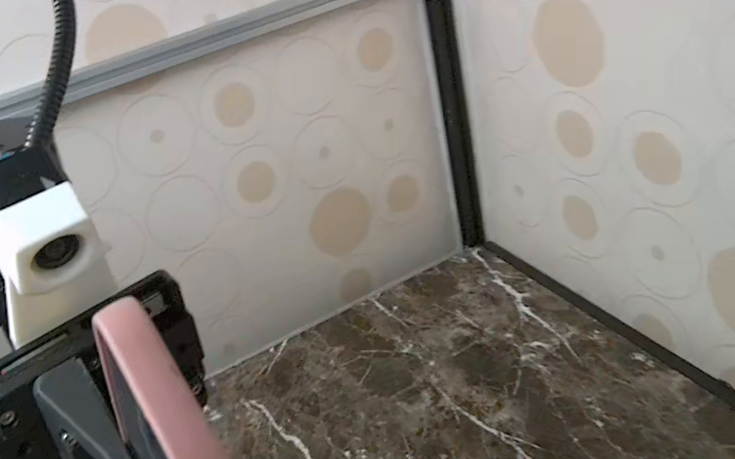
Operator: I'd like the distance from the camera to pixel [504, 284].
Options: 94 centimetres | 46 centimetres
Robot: 94 centimetres
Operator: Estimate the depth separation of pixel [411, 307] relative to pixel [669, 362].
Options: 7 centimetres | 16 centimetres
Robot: 16 centimetres
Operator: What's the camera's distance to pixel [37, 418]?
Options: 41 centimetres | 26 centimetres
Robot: 26 centimetres
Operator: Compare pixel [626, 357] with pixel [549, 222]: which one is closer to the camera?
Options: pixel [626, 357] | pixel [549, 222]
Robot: pixel [626, 357]
